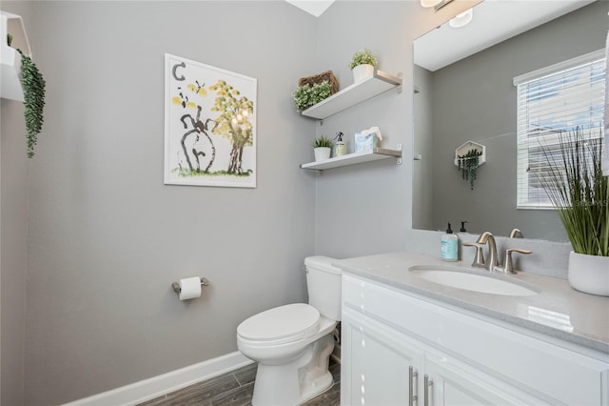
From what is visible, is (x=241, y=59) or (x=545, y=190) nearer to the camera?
(x=545, y=190)

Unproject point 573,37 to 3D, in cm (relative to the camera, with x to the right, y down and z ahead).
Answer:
(103, -63, 101)

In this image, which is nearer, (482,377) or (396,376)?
(482,377)

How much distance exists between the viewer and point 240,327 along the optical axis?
149cm

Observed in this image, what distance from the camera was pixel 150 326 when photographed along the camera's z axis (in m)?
1.59

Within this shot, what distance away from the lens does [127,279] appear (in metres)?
1.53

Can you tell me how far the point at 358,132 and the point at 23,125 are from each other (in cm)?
177

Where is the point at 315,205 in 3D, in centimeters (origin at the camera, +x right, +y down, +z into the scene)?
(9, 2, 227)

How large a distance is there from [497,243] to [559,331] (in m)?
0.66

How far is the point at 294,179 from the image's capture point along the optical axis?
2156mm

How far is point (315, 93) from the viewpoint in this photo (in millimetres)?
1959

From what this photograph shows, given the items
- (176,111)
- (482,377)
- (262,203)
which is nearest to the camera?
(482,377)

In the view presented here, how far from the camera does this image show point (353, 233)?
1910 mm

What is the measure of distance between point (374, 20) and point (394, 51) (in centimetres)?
32

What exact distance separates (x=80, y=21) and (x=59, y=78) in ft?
1.10

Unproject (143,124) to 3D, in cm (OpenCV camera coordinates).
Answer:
(-96, -47, 157)

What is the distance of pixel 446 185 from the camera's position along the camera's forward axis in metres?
1.41

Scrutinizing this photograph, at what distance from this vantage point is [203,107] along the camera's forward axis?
175 centimetres

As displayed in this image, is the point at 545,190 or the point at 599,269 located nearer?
the point at 599,269

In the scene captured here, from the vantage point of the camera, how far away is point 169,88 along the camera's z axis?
1.64 m

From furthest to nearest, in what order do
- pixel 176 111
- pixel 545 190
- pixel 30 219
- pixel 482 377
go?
pixel 176 111, pixel 30 219, pixel 545 190, pixel 482 377

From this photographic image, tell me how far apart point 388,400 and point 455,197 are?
98 centimetres

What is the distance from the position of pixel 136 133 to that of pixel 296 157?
1.11 metres
